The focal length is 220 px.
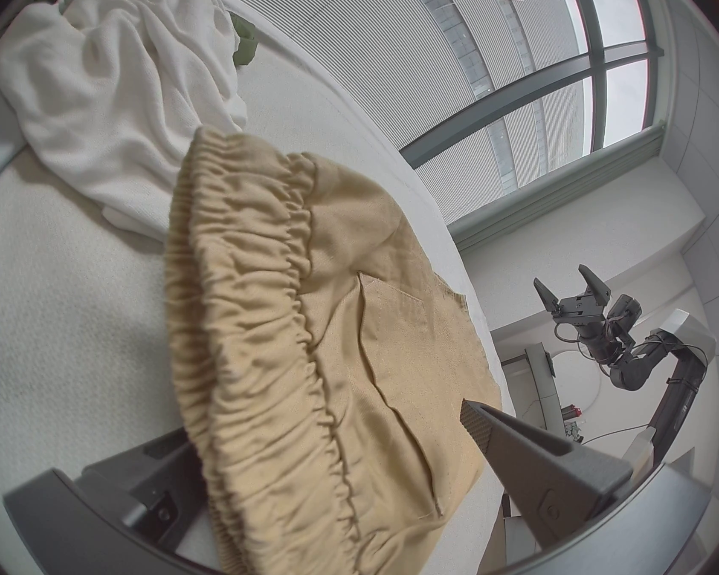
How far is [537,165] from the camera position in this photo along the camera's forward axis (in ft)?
4.185

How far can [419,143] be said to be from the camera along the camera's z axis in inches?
47.68

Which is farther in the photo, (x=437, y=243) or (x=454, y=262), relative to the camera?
(x=454, y=262)

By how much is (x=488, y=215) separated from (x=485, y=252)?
435 millimetres

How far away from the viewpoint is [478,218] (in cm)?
158.6

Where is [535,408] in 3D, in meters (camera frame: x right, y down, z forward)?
(1.828, 1.229, 1.715)

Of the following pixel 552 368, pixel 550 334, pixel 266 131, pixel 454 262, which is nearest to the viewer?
pixel 266 131

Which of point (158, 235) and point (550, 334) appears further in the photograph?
point (550, 334)

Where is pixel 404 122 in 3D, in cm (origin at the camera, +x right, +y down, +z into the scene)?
(26.5, -96.3, 110.4)

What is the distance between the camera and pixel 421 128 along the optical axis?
1159 mm

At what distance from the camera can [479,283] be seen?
1.864 m

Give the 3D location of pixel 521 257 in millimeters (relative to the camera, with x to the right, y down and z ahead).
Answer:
(1416, -272, 1675)

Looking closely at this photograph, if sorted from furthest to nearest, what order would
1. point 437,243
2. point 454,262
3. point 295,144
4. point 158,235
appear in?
point 454,262 → point 437,243 → point 295,144 → point 158,235

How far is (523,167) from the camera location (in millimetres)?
1302

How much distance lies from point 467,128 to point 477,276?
1255 mm

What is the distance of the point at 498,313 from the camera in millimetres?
1729

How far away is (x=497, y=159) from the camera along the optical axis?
125.6 cm

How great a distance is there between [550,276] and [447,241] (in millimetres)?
1430

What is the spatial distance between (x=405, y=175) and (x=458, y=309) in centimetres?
48.3

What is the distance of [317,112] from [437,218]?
73.5 cm

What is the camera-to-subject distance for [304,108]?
0.236 m

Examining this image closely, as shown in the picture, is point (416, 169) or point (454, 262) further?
point (416, 169)

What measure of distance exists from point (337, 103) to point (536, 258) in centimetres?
198.1
